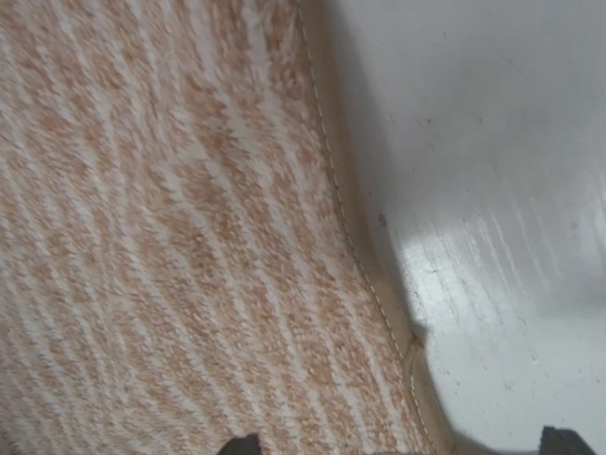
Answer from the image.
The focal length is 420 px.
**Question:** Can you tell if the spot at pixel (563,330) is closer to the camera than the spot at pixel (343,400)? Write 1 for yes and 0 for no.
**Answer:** 1

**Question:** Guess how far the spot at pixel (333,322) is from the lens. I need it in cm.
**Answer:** 14.1 centimeters.

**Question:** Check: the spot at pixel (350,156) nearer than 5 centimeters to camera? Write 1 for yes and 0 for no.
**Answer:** 0

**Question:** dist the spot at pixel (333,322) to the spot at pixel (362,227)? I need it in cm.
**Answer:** 3.4 centimeters.

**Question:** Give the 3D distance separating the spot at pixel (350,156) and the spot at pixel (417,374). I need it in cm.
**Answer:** 7.0 centimeters.

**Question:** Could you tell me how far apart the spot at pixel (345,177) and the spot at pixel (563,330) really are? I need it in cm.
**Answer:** 7.5 centimeters.

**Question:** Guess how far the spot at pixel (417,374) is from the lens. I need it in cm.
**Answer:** 13.6 centimeters.

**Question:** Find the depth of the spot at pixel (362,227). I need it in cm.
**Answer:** 12.5 centimeters.

